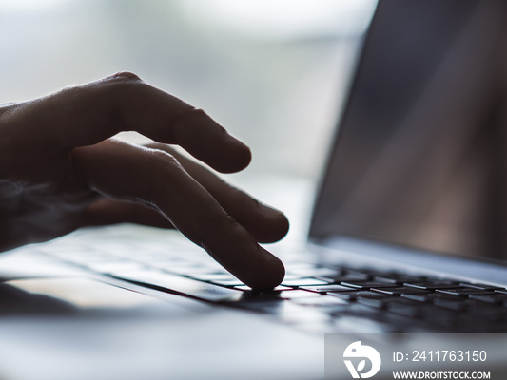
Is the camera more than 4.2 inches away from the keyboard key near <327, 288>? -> yep
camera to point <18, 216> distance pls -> roughly 31.0 centimeters
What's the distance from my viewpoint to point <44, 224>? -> roughly 32.0 centimeters
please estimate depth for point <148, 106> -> roughly 27.5 centimeters
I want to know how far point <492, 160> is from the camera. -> roughly 31.3 centimeters
